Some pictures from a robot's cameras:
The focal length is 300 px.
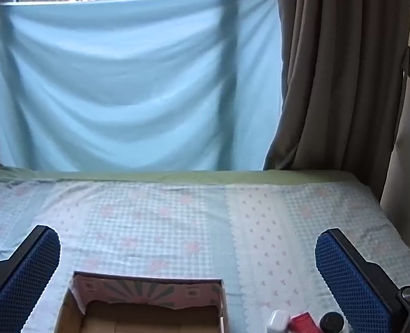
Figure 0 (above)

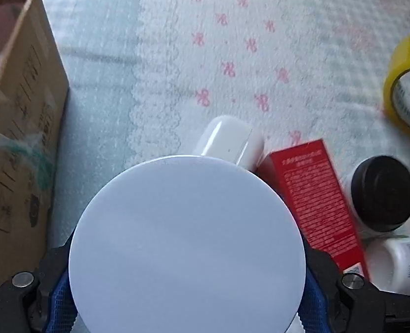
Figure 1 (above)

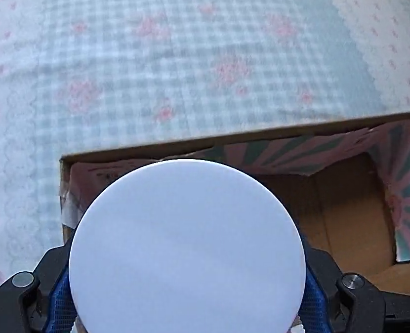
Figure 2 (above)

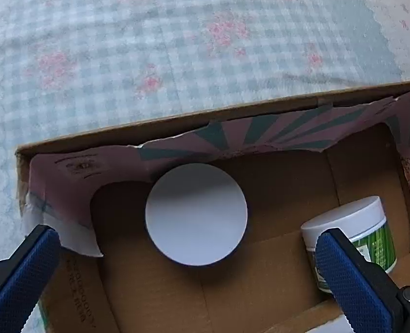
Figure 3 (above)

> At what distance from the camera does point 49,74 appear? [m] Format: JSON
{"value_m": 0.241}
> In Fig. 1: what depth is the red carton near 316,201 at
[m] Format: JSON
{"value_m": 0.172}
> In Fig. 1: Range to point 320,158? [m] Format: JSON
{"value_m": 0.181}
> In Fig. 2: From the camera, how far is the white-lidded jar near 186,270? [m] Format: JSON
{"value_m": 0.074}
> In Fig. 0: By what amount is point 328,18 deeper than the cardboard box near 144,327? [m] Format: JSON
{"value_m": 0.215}
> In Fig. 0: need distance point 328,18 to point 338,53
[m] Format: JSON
{"value_m": 0.132}
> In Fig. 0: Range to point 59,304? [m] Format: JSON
{"value_m": 0.586}
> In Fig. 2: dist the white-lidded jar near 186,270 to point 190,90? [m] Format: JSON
{"value_m": 0.263}
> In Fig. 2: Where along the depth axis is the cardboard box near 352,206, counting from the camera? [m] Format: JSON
{"value_m": 0.298}
